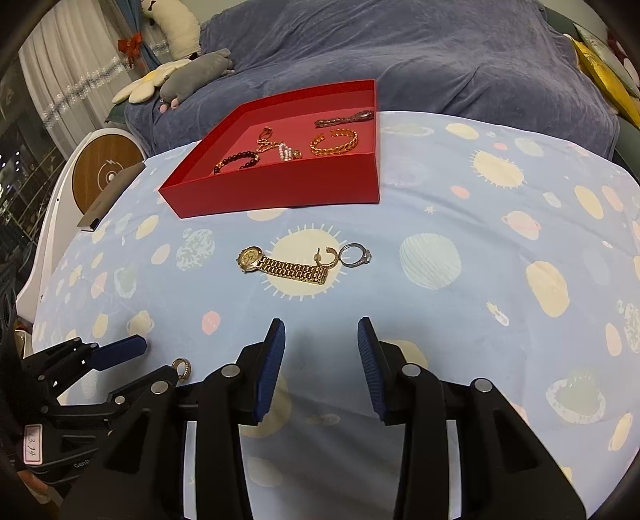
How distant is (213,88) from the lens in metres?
0.808

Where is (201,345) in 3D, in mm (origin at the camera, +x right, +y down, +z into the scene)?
(-91, 65, 164)

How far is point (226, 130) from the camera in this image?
33.9cm

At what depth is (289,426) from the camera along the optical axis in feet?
0.392

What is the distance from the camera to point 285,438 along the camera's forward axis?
4.53 inches

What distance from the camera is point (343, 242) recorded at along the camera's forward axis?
0.624 feet

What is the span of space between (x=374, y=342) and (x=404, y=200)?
145 mm

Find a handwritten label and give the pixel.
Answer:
[33,444]

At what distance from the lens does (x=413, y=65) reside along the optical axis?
1.744ft

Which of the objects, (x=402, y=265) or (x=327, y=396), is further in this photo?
(x=402, y=265)

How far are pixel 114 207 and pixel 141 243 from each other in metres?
0.260

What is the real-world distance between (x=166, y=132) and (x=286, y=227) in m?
1.141

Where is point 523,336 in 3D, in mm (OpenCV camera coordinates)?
(132, 50, 113)

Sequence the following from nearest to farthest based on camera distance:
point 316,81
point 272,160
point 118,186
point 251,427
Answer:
point 251,427 < point 272,160 < point 118,186 < point 316,81

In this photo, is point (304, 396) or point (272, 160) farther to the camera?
point (272, 160)

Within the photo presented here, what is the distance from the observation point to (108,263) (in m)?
0.267

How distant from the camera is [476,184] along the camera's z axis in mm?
197

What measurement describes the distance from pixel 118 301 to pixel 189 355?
149 millimetres
